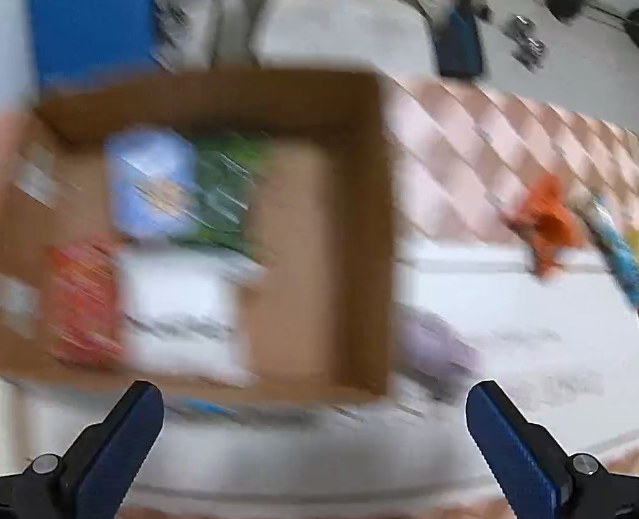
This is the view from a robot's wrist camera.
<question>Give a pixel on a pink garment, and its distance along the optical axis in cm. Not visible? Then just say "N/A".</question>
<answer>N/A</answer>
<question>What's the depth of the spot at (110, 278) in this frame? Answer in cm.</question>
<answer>It's about 29.5 centimeters away.</answer>
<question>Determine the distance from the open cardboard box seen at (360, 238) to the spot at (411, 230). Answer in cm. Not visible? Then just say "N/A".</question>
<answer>Looks like 5.9 centimeters.</answer>
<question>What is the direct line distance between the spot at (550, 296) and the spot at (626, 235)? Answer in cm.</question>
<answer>I'd say 18.1 centimeters.</answer>
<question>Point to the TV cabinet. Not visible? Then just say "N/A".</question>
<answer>N/A</answer>
